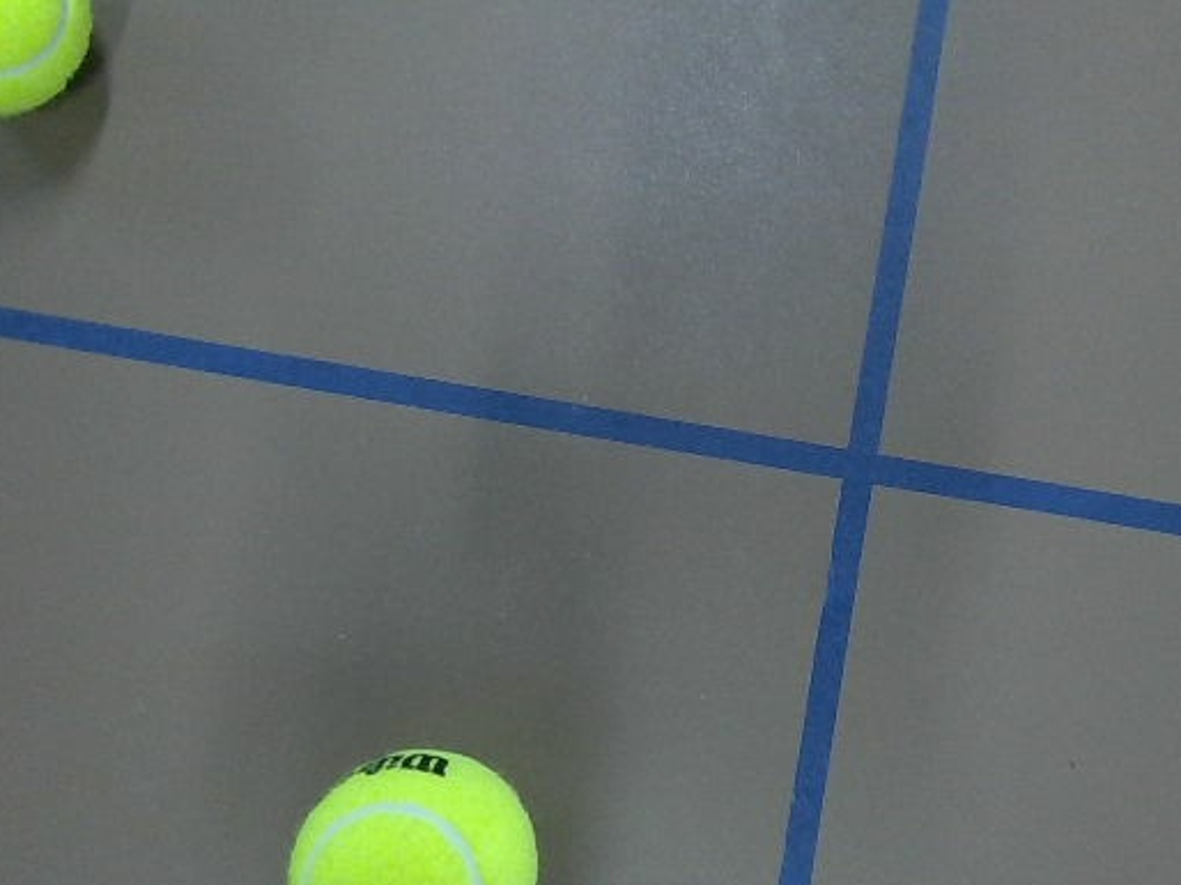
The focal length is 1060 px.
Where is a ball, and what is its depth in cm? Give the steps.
Pixel: (412, 865)
Opposite edges: (288, 874), (536, 874)
Size in the image = 536 - 288 = 248 px
Real size ~ 6.7 cm
Distance = focal length * real size / size in the image = 1060 * 6.7 / 248 = 28.6 cm
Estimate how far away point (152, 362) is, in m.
0.354
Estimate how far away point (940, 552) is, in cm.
34.9
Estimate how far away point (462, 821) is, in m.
0.284
